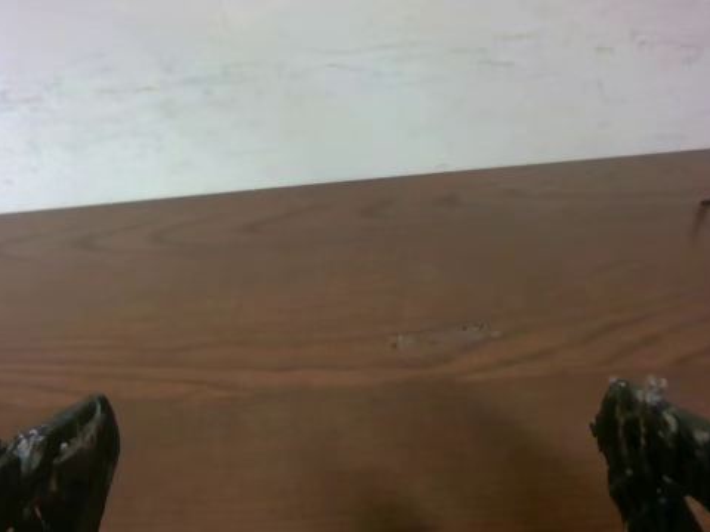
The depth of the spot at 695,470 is 2.7 in.
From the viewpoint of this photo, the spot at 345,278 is 17.1 in away.
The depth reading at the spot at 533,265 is 16.7 in.
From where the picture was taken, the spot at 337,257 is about 18.3 in away.
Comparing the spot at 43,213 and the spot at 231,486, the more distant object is the spot at 43,213.
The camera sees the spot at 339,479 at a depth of 10.6 in.
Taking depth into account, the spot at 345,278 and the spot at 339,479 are 7.8 in apart.
